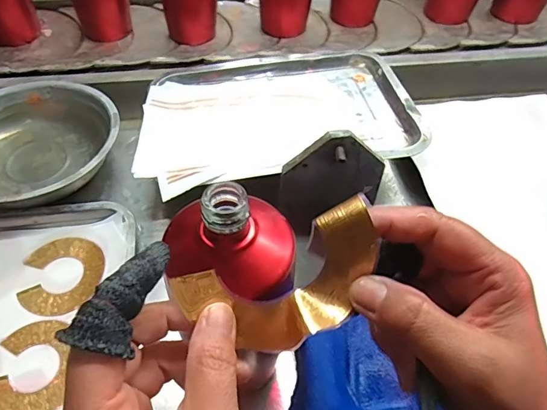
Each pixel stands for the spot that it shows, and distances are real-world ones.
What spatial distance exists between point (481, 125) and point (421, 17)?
273 mm

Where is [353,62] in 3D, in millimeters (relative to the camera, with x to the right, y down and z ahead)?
(107, -191, 593)

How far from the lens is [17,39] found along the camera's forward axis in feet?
2.11

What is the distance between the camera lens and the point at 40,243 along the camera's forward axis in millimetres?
443

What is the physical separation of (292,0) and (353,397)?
0.55 m

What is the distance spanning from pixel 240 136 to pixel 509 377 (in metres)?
0.39

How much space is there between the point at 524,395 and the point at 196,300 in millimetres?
146

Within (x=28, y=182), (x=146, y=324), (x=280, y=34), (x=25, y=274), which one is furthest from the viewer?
(x=280, y=34)

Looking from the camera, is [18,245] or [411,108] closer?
[18,245]

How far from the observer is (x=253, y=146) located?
0.51 meters

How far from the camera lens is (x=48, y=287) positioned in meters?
0.41

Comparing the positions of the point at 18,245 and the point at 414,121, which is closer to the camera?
the point at 18,245

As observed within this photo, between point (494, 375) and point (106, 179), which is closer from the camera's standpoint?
point (494, 375)

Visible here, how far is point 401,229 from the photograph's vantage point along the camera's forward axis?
0.20 m

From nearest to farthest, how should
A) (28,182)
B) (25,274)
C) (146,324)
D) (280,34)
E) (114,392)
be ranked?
(114,392), (146,324), (25,274), (28,182), (280,34)

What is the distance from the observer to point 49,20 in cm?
69.3

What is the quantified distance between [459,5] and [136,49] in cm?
52.1

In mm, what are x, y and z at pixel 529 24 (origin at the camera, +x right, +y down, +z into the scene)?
(420, -297, 742)

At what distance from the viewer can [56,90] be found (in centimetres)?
53.7

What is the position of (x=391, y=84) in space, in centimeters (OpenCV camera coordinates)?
(14.6, -15.0, 55.4)

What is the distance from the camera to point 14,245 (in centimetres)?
43.8

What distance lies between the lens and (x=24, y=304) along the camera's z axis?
1.316 feet

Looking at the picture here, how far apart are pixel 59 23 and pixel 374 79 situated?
19.81 inches
